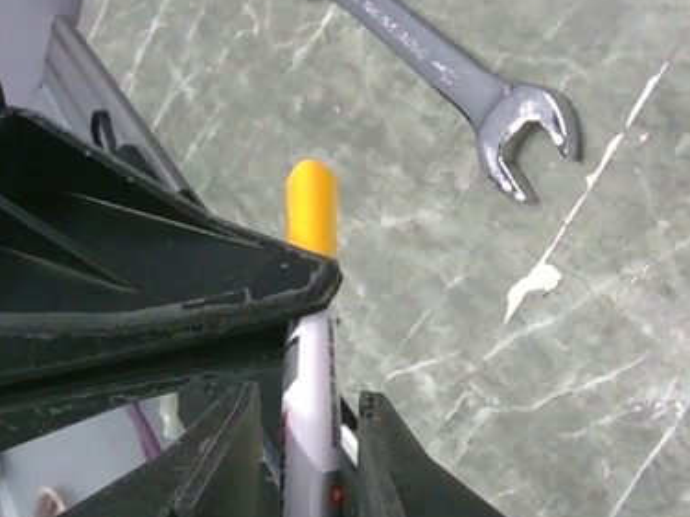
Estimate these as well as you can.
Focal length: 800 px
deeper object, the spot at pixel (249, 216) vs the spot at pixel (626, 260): The spot at pixel (249, 216)
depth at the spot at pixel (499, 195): 0.335 m
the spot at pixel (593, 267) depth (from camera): 0.300 m
